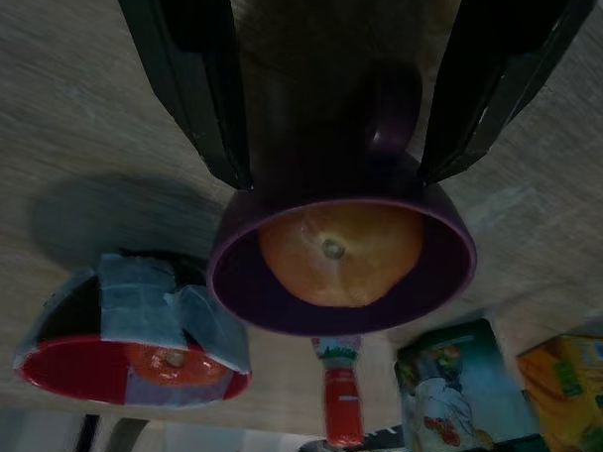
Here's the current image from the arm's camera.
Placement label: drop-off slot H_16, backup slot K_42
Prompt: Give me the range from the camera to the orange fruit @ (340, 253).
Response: 13.7 cm.

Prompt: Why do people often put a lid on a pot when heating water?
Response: A lid traps heat, so the water boils faster.

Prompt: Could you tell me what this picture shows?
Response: A dim view past two dark gripper fingers shows a purple cup with a round orange fruit or vegetable in it, a red cup patched with tape that also holds something round, and a red bottle and some colourful packages on a wood-look surface.

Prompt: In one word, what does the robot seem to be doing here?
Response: Grasping

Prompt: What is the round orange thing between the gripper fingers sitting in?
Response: A purple cup

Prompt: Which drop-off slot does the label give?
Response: H_16

